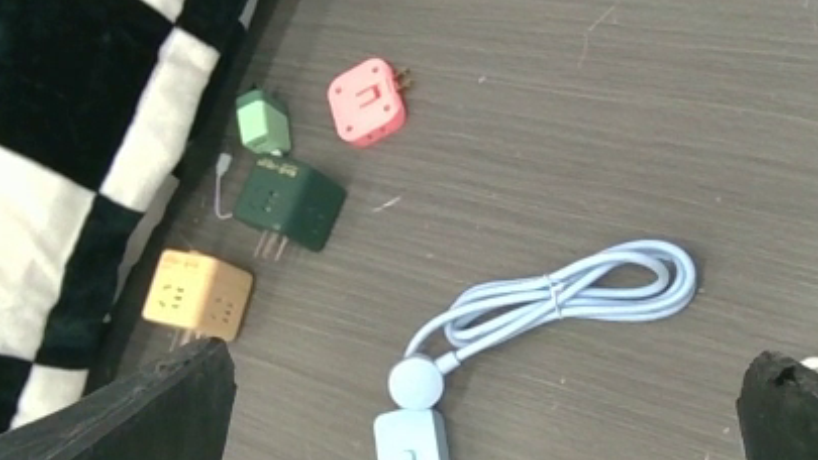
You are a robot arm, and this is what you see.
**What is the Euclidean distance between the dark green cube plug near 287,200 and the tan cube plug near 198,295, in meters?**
about 0.100 meters

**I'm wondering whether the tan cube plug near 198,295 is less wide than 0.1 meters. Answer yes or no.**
yes

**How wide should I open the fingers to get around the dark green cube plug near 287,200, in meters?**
about 0.074 meters

